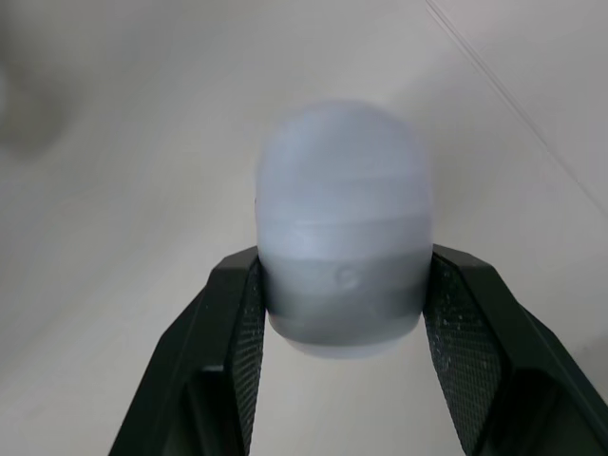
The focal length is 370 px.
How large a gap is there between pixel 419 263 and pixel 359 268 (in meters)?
0.015

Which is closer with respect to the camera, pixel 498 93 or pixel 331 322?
pixel 331 322

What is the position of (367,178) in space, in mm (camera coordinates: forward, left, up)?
(78, -13, 11)

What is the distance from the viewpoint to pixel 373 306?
0.079 metres

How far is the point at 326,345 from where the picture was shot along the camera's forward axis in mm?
82

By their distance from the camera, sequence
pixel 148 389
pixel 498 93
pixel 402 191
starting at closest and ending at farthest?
1. pixel 148 389
2. pixel 402 191
3. pixel 498 93

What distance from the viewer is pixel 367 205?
0.252 ft

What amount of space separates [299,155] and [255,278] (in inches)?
1.12

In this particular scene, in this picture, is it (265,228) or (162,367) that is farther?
(265,228)

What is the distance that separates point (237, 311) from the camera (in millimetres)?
66

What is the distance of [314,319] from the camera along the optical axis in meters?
0.080

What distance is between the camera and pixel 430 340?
0.088m

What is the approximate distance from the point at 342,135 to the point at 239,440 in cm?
6.3

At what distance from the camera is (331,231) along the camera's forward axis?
0.249 feet

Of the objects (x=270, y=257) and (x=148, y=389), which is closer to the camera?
(x=148, y=389)

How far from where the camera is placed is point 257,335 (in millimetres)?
81

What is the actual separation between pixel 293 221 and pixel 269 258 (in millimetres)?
11

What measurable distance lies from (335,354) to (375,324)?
0.043 feet

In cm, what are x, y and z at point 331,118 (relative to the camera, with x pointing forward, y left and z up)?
(8.2, -0.6, 2.5)

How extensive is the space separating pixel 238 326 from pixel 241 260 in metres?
0.022

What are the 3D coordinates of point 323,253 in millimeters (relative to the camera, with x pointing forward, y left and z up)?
(76, -4, -5)

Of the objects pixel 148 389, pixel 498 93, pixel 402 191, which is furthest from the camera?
pixel 498 93

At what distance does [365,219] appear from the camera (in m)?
0.076
